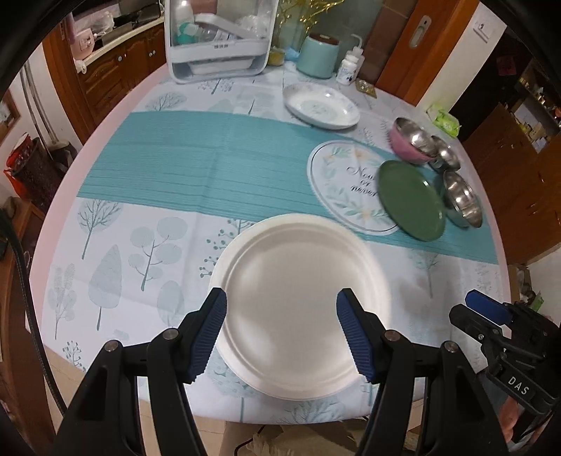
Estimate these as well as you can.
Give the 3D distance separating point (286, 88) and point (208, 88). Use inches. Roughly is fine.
7
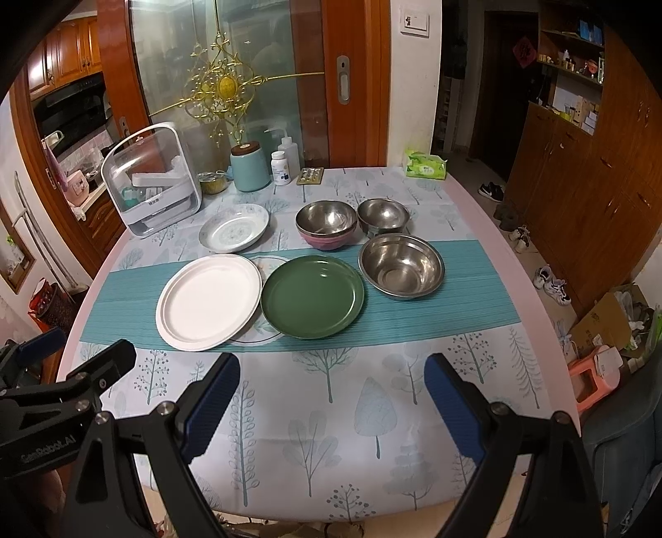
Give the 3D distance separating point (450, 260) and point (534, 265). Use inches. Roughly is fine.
62
